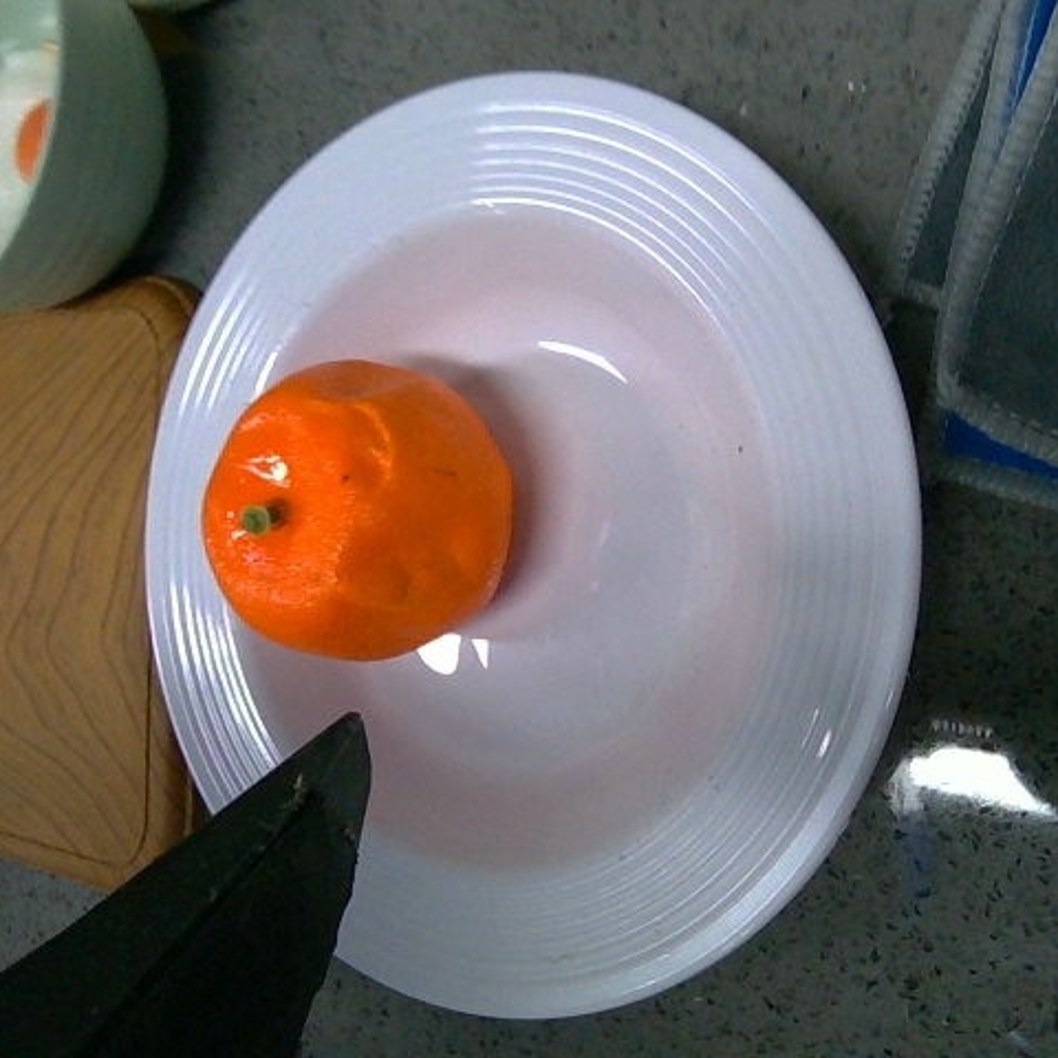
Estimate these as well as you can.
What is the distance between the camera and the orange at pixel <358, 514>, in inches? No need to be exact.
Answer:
That's 7 inches.
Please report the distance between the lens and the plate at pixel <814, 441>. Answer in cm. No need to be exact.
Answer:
17 centimeters from the camera.
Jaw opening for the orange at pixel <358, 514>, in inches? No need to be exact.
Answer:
It's about 3 inches across.
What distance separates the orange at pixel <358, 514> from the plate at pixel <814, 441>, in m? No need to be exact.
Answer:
Roughly 0.10 meters.
